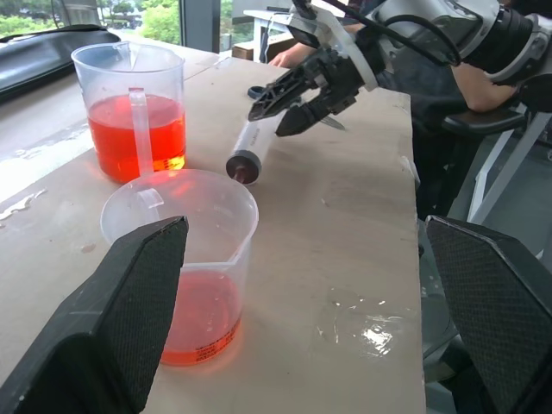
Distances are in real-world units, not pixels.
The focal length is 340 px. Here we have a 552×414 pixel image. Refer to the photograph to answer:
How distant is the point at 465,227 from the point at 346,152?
1.198 ft

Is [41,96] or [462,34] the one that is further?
[41,96]

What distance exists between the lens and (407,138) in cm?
51.1

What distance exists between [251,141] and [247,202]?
6.23 inches

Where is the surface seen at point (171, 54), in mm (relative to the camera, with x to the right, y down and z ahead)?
(-105, -151, 321)

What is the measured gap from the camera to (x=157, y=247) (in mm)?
78

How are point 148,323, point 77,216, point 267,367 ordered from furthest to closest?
point 77,216, point 267,367, point 148,323

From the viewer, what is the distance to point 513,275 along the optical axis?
6.6cm

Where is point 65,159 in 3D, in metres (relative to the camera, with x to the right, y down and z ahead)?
(-0.233, -0.058, 0.362)

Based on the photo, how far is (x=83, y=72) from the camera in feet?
0.92

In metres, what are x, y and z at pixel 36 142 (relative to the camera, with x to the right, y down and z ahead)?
(-0.282, -0.082, 0.385)

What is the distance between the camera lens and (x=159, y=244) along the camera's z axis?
7.9 centimetres

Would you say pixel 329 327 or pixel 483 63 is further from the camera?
pixel 483 63

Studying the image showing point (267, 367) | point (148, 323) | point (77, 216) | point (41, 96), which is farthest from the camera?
point (41, 96)

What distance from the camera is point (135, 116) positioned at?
0.28 m

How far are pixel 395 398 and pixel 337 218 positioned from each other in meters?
0.17

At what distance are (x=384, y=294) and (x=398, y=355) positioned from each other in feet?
0.16

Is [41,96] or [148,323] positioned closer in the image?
[148,323]

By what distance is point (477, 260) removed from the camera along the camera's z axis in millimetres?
77

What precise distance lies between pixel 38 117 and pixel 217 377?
0.42 m

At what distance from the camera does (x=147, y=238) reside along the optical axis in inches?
3.03

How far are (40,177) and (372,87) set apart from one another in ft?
1.09

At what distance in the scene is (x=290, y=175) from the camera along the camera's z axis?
0.38 m
